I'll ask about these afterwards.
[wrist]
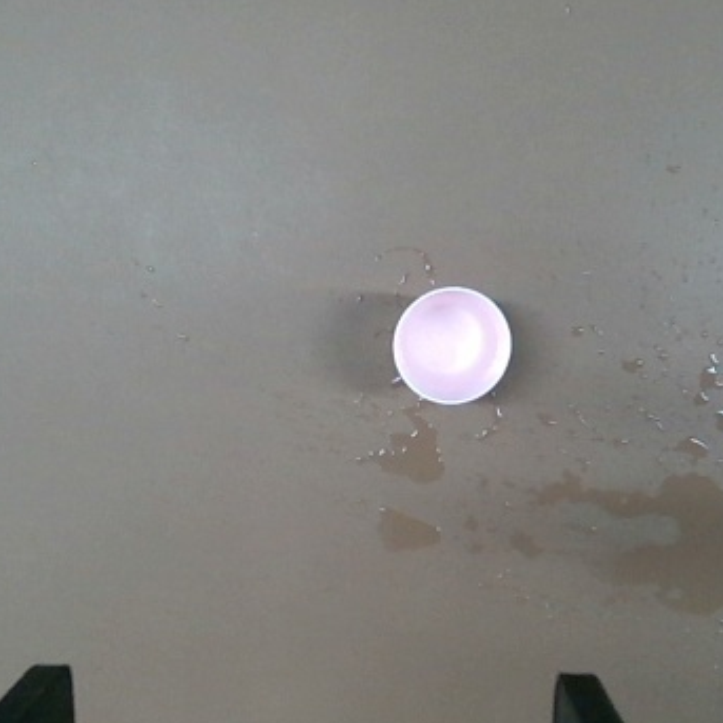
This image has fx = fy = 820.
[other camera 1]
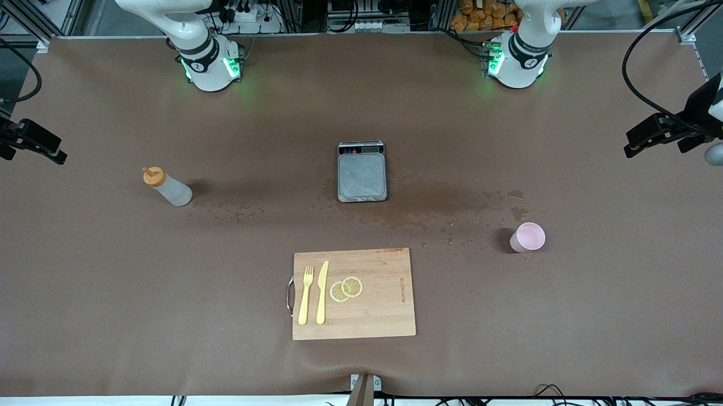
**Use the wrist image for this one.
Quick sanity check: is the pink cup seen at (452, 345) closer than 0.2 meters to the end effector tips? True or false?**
false

